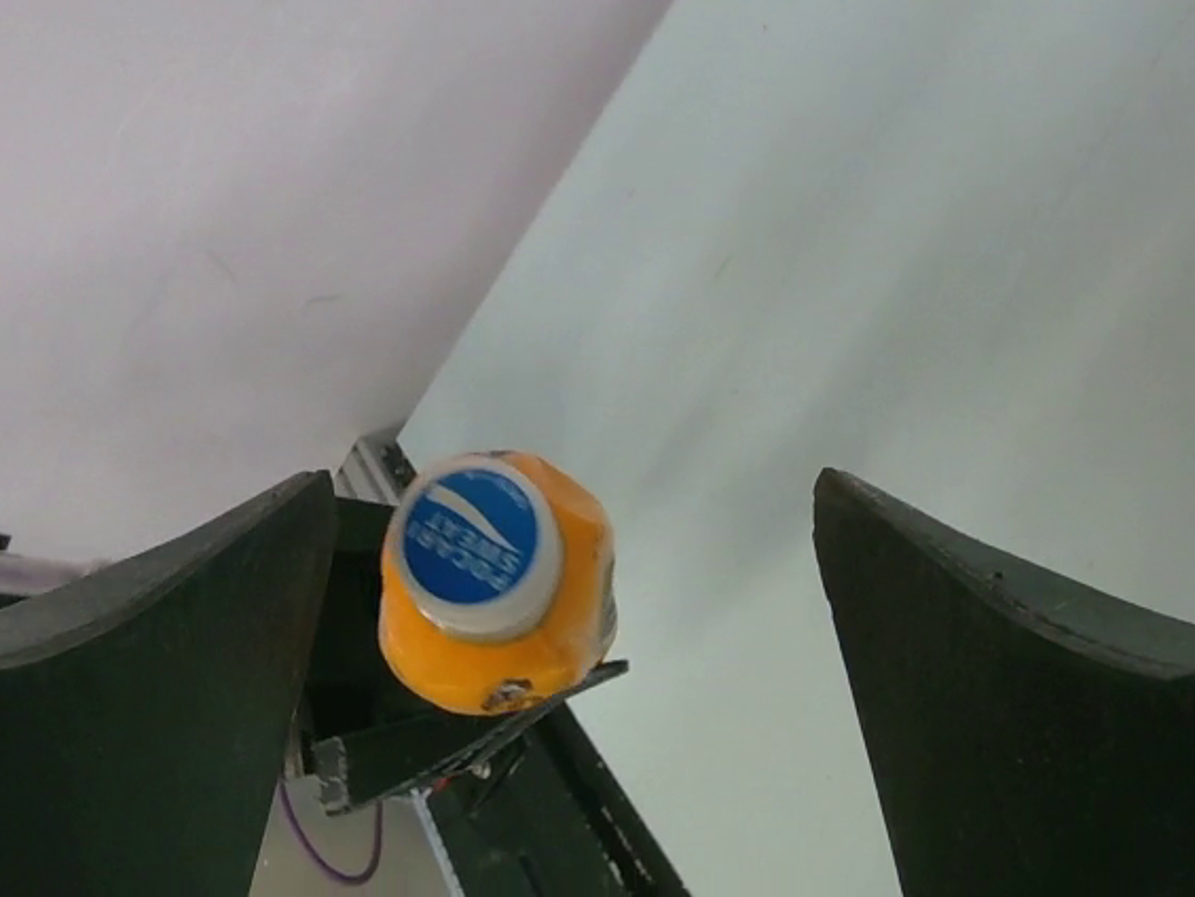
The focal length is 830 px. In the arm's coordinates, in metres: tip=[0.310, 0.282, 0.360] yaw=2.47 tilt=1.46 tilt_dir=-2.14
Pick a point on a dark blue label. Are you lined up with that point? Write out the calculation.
Dark blue label: pixel (472, 536)
Going straight down, the gripper lands at: (1089, 714)
Error right in the picture ≈ -0.042 m
Error up in the picture ≈ 0.005 m
Picture right, in the arm's axes = (cos(yaw), sin(yaw)) = (cos(2.47), sin(2.47)) = (-0.783, 0.622)
Picture up, in the arm's axes = (-sin(yaw), cos(yaw)) = (-0.622, -0.783)
Move = error right × picture right + error up × picture up = -0.042 × (-0.783, 0.622) + 0.005 × (-0.622, -0.783) = (0.030, -0.030) m
Goal = tip + move = (0.310, 0.282) + (0.030, -0.030) = (0.340, 0.252) m
Distance to move = √(0.030² + (-0.030)²) = 0.042 m
Lined up (within 0.02 m)? 0.042 ≥ 0.02, so no
